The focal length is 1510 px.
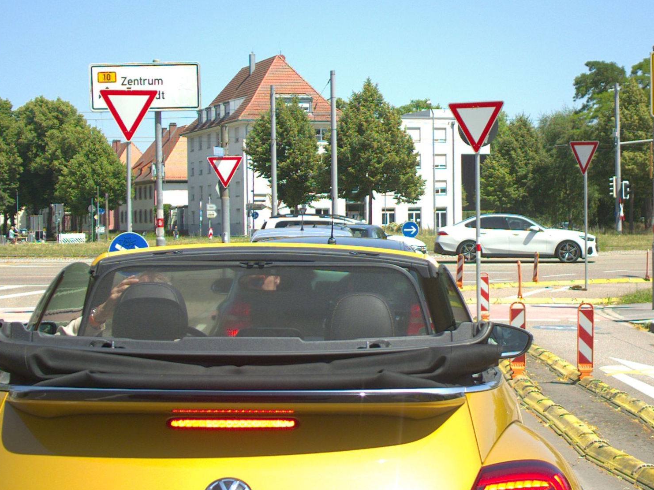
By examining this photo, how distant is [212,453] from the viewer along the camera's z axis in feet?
11.3

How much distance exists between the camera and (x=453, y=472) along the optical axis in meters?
3.47

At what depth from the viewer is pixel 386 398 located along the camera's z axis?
363 cm

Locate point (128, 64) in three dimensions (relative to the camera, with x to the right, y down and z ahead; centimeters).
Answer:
(-334, -302, 2543)

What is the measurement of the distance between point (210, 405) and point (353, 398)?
35 cm

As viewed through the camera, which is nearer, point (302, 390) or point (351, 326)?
point (302, 390)

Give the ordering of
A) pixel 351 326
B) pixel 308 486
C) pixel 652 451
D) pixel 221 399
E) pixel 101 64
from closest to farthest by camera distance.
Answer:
pixel 308 486, pixel 221 399, pixel 351 326, pixel 652 451, pixel 101 64

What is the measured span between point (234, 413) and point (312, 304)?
115 cm

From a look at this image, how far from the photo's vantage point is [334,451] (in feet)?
11.3

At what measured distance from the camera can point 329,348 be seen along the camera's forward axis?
182 inches

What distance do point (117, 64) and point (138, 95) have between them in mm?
4417

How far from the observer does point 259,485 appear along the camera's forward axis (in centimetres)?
336

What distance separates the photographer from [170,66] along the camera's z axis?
83.7 feet

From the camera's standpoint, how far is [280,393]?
3674 mm

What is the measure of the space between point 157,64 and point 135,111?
424 centimetres

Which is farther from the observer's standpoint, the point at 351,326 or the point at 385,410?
the point at 351,326

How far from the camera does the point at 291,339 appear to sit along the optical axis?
4.63 metres

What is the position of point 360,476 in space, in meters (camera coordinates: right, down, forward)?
(0.07, 0.52, 3.40)

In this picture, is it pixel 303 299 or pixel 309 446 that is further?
pixel 303 299

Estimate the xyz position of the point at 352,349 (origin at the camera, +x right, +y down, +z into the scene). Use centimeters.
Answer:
(8, 32, 463)

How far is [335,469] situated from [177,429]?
370 millimetres

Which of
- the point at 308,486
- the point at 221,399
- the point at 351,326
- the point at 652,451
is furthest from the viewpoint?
the point at 652,451

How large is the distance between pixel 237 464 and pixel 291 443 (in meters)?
0.14
